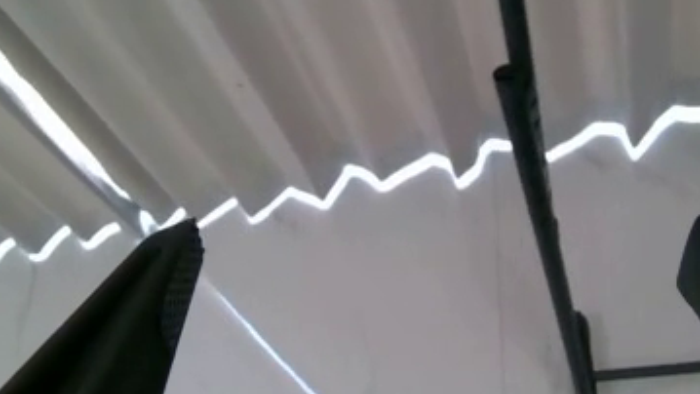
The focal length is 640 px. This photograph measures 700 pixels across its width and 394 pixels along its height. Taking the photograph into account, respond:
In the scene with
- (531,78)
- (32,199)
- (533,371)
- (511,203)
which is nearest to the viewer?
(531,78)

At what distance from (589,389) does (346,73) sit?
29.80 inches

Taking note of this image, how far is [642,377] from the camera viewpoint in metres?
1.064

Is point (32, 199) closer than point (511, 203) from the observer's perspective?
No

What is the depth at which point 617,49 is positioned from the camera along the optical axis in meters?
1.222

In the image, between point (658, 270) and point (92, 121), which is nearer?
point (658, 270)

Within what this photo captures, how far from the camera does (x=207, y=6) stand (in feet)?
3.994

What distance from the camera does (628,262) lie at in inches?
47.65

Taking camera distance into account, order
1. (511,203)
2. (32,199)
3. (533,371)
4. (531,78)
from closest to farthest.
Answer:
(531,78)
(533,371)
(511,203)
(32,199)

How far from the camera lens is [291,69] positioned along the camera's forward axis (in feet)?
4.346

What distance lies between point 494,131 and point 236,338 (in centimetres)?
73.0

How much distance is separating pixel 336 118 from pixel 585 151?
1.813 feet

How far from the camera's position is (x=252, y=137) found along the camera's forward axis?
4.796ft

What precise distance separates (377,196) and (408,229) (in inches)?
5.02

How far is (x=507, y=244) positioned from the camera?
1324 millimetres

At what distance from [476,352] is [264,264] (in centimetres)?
56.3

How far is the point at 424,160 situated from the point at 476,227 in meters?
0.212

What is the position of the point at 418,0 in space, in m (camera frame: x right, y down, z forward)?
(0.123, -0.350, 1.175)

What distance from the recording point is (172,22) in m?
1.251

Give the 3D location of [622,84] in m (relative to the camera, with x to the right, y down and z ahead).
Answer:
(0.550, -0.226, 1.278)

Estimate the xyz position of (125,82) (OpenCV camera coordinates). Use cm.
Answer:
(-46.2, -23.2, 137.0)

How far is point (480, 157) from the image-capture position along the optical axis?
1.456 meters

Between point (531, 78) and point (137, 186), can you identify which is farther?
point (137, 186)
